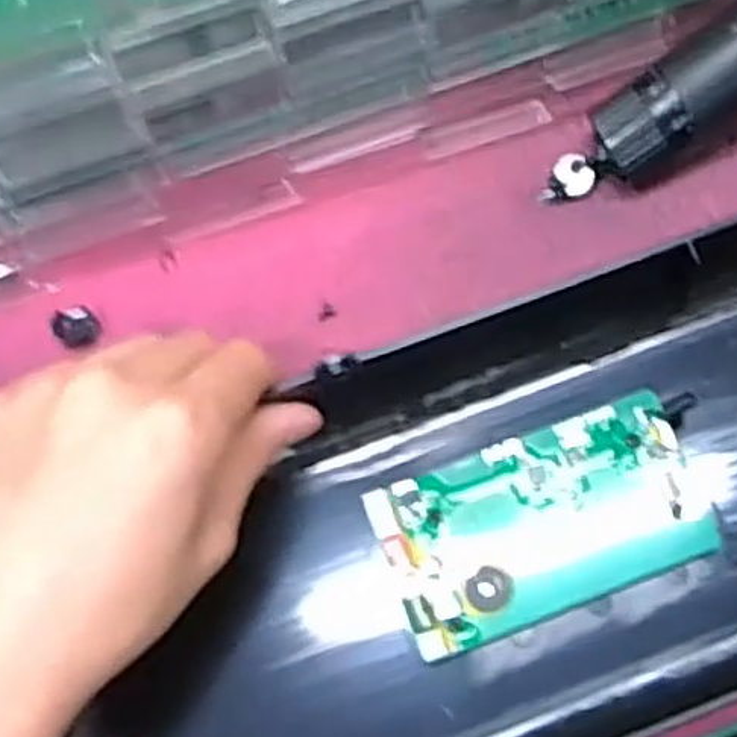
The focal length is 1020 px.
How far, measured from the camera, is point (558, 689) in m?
0.32

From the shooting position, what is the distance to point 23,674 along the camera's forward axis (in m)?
0.27

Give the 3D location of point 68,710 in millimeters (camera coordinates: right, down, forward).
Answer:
(-78, 91, 276)

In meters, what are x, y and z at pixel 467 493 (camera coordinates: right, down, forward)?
(0.034, 0.043, 0.343)

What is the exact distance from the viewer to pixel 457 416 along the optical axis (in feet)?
1.18

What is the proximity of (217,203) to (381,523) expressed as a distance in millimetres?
139

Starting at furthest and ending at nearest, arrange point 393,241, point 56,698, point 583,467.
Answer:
point 393,241 → point 583,467 → point 56,698

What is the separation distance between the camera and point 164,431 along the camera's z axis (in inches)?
11.05

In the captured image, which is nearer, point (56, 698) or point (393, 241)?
point (56, 698)

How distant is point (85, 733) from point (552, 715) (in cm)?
14.6

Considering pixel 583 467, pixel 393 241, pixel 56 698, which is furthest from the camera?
pixel 393 241

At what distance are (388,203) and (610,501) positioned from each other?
14.1 cm

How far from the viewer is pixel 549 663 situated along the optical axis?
32.5 centimetres

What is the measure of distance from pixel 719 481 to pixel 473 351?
97mm

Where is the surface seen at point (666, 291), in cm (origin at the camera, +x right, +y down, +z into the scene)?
(10.8, -2.8, 36.3)

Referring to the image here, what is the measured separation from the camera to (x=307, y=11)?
13.18 inches

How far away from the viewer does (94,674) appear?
0.28 metres

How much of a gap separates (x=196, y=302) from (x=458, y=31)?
0.449 feet

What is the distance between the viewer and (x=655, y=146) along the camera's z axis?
363 millimetres

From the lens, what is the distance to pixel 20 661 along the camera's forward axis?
0.27m

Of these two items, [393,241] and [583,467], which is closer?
[583,467]

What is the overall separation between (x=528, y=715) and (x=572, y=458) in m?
0.09
